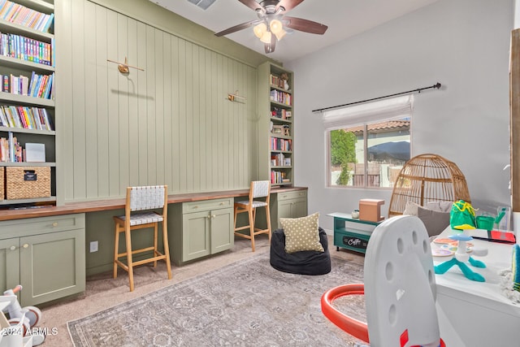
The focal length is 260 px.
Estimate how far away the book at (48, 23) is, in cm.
229.5
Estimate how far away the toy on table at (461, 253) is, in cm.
102.7
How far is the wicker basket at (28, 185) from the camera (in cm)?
214.6
